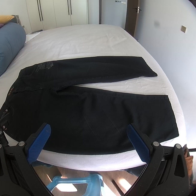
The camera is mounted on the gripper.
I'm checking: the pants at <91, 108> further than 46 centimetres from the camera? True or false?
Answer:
false
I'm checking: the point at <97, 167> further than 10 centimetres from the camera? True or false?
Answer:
true
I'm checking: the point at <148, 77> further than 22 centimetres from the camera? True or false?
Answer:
true
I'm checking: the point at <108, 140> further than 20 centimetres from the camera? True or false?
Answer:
true
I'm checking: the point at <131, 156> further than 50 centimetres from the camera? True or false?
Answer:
false
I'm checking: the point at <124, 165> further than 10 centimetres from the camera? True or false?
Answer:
true
